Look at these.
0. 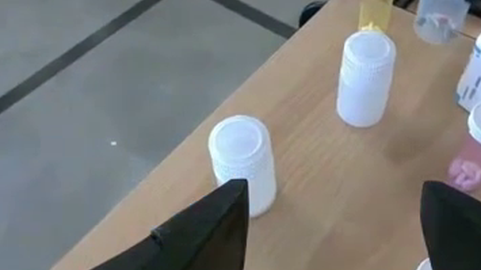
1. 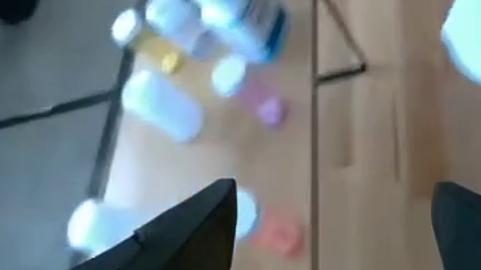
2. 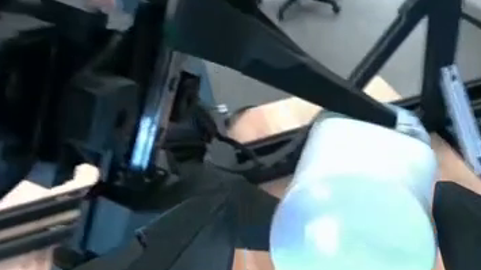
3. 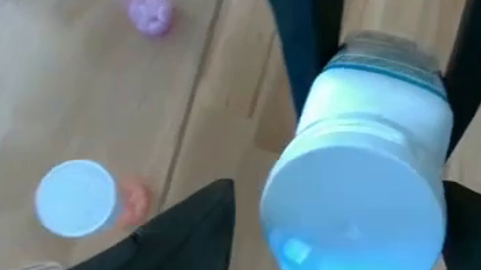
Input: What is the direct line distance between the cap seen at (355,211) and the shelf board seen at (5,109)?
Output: Approximately 20 centimetres.
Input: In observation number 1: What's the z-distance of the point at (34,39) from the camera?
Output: 291 centimetres from the camera.
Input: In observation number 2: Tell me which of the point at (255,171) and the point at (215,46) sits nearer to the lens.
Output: The point at (215,46) is the nearer one.
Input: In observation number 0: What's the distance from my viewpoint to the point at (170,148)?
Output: The point at (170,148) sits about 151 centimetres away.
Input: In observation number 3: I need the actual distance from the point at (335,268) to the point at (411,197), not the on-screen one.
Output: Around 2 centimetres.
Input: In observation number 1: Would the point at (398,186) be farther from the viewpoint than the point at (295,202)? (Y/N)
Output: Y.
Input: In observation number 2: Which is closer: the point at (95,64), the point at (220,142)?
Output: The point at (95,64) is nearer the lens.
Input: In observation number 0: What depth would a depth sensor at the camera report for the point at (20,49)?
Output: Estimated at 188 centimetres.
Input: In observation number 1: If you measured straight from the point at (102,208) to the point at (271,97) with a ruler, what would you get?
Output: Somewhere around 14 centimetres.
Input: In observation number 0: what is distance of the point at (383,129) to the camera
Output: The depth is 29 centimetres.
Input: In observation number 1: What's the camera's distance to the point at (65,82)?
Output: Close to 251 centimetres.
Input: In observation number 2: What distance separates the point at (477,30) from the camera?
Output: I'd say 248 centimetres.
